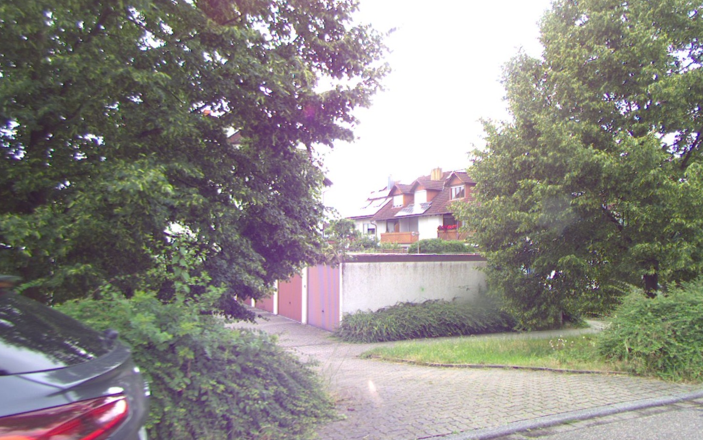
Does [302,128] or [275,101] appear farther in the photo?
[302,128]

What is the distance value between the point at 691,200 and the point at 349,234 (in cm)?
3550

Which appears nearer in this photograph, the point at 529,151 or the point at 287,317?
the point at 529,151

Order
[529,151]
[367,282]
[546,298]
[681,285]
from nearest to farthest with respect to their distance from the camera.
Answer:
1. [681,285]
2. [529,151]
3. [546,298]
4. [367,282]

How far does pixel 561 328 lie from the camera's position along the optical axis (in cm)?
1539

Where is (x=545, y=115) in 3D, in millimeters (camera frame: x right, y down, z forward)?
(3959, -2055, 10334)

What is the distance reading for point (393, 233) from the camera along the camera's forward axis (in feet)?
175

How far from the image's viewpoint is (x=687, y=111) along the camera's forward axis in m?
10.5

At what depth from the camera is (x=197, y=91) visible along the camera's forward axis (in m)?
5.59

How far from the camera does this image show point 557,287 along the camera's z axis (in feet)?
38.4

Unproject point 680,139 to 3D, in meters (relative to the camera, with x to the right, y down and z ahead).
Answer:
(8.66, -2.04, 13.34)

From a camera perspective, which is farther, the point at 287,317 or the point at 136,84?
the point at 287,317

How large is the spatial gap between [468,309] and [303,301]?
5738mm

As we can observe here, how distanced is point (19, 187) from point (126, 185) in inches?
90.0

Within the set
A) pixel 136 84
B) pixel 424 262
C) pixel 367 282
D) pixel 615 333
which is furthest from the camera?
pixel 424 262

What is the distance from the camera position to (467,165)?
12.9 meters

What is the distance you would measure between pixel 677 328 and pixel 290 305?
14.1 m

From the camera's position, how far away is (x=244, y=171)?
7253mm

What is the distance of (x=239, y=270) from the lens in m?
5.95

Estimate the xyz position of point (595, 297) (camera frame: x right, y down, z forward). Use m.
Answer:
(5.13, 1.58, 10.60)

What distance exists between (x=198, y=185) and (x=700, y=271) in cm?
776

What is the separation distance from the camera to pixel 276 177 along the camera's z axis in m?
7.76

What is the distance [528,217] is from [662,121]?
3.03 m
